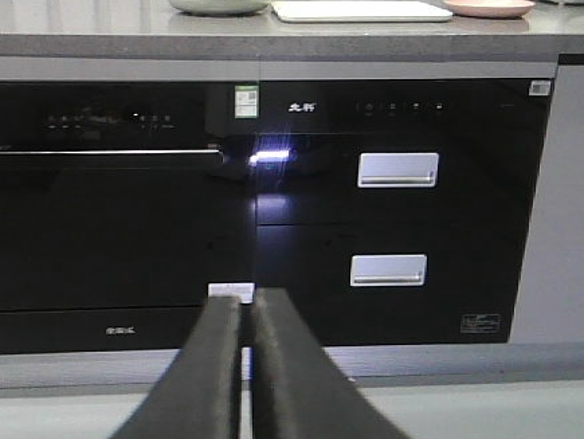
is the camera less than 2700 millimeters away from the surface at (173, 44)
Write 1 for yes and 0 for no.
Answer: 1
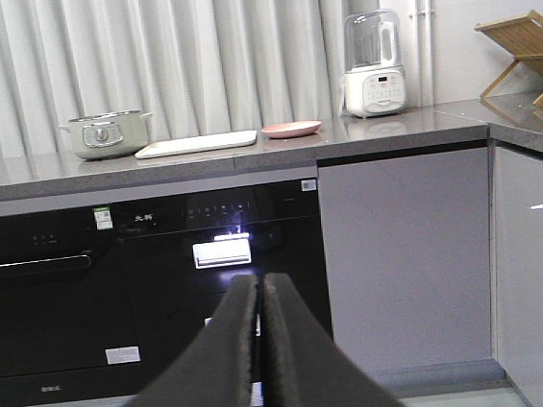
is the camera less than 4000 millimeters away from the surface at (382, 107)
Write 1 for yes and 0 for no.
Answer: 1
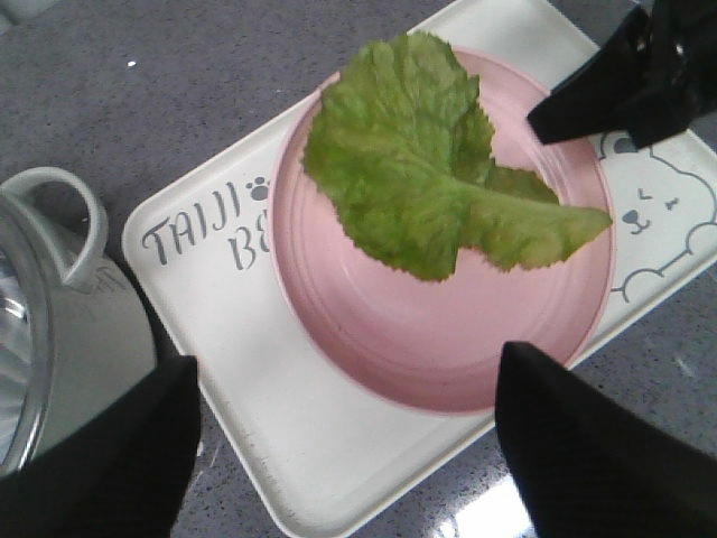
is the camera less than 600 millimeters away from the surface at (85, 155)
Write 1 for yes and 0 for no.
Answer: 1
